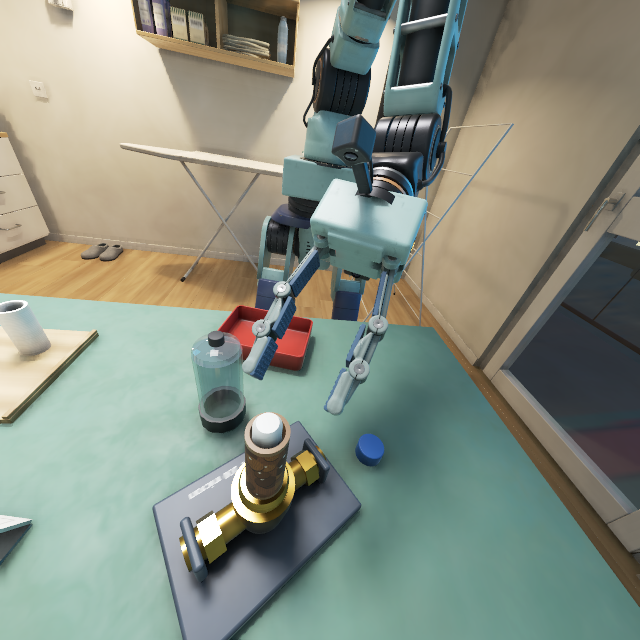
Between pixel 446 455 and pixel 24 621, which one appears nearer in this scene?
pixel 24 621

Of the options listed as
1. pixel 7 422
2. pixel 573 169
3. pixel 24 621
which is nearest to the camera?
pixel 24 621

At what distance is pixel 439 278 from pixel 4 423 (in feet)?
7.864

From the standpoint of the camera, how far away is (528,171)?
1445mm

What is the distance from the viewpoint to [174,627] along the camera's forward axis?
7.57 inches

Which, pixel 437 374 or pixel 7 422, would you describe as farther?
pixel 437 374

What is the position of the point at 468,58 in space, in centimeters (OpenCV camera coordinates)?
(106.0, -186.7, 182.6)

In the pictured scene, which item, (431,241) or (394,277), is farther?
(431,241)

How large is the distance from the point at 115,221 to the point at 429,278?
2.842 metres

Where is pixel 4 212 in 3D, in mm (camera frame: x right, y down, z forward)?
(-2246, -765, 1821)

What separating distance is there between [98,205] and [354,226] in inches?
112.67

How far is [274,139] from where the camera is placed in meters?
2.005

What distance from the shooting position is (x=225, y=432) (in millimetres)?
320

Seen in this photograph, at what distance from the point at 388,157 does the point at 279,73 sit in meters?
2.176

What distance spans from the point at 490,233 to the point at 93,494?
2095 millimetres

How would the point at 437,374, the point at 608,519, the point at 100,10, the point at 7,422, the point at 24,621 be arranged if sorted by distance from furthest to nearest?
the point at 100,10, the point at 608,519, the point at 437,374, the point at 7,422, the point at 24,621

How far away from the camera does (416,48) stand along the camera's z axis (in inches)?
10.07

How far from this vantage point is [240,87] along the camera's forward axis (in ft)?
5.958

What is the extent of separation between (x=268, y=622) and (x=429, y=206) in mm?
2763

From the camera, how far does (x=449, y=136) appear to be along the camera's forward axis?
6.851 ft

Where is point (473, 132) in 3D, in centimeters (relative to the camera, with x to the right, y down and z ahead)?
(114.8, -140.3, 191.4)

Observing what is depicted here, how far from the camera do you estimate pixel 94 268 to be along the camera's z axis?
2.016 meters

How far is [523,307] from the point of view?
145.5cm
